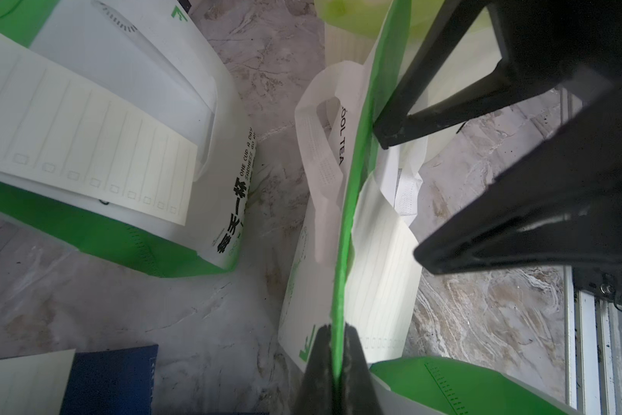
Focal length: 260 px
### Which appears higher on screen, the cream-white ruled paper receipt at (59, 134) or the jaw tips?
the cream-white ruled paper receipt at (59, 134)

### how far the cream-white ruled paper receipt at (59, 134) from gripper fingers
18.2 cm

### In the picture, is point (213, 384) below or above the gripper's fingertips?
below

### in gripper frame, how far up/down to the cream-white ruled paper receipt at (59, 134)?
up 5.1 cm

